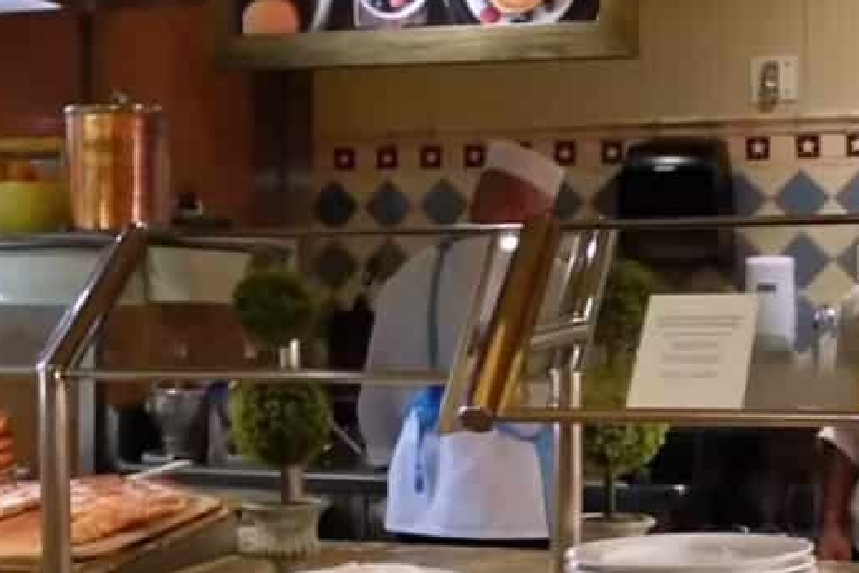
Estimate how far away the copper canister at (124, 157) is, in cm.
234.8
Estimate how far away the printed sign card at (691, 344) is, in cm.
176.0
